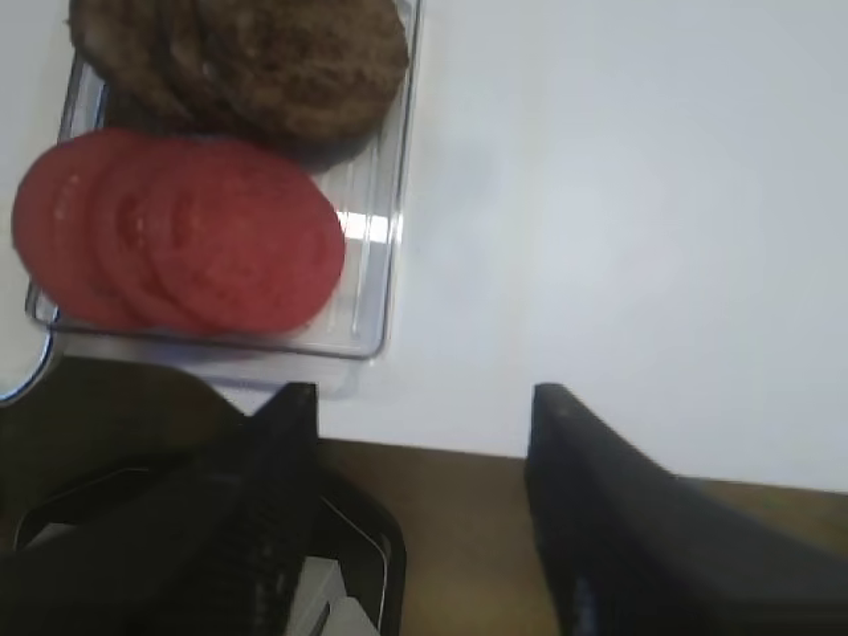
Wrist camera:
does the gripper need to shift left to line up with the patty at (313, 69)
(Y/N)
Y
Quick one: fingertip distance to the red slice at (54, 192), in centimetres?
18.5 centimetres
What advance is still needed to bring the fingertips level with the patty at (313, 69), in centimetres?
17.8 centimetres
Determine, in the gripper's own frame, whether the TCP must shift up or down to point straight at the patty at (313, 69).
up
